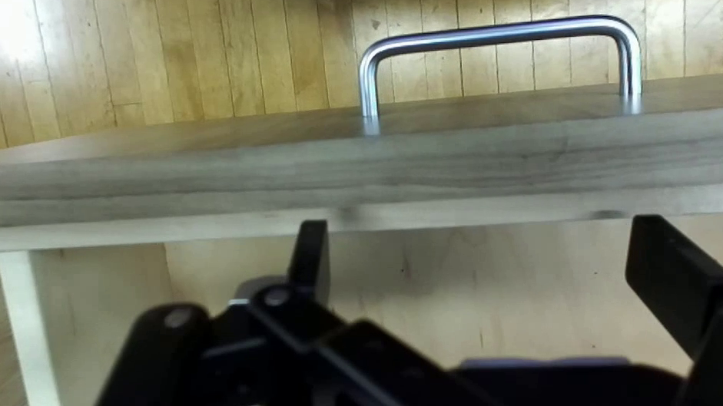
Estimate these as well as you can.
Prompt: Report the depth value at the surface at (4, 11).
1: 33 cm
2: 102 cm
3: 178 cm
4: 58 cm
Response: 2: 102 cm

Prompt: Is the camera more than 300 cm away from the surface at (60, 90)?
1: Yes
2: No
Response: 2: No

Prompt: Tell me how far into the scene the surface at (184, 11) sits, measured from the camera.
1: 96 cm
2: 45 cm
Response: 1: 96 cm

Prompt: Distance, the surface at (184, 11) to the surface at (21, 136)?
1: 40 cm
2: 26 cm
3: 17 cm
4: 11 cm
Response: 1: 40 cm

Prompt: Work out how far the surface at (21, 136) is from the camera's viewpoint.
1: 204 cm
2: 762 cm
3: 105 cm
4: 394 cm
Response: 3: 105 cm

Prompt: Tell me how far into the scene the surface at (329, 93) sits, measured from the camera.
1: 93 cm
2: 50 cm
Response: 1: 93 cm

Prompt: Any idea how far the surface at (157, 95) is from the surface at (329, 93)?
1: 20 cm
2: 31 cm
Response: 2: 31 cm

